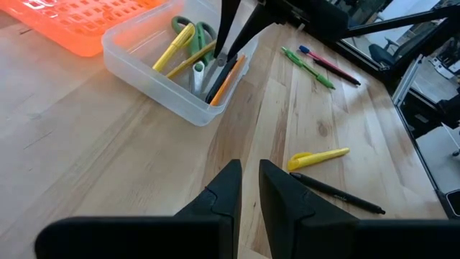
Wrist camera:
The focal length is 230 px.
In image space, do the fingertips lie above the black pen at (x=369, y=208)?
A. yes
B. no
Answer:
A
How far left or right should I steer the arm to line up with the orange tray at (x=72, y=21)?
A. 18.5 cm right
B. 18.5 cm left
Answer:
B
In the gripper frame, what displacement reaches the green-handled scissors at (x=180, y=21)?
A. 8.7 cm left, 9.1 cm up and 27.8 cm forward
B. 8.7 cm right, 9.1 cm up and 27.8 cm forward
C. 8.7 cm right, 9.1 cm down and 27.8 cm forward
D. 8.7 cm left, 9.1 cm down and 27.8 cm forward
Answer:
A
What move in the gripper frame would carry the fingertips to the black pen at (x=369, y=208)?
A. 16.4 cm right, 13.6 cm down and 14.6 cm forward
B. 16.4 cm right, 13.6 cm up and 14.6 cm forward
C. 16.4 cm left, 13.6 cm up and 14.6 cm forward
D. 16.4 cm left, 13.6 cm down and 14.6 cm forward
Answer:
A
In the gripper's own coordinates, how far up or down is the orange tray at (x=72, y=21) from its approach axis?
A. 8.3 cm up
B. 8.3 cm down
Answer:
A
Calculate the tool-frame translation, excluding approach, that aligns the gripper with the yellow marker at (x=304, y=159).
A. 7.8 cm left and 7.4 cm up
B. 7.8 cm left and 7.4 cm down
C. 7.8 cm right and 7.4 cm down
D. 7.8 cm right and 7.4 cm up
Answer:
C
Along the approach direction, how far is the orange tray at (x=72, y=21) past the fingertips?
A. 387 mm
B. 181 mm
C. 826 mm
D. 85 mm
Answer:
B
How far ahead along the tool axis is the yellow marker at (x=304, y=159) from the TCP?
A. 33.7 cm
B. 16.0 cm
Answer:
B
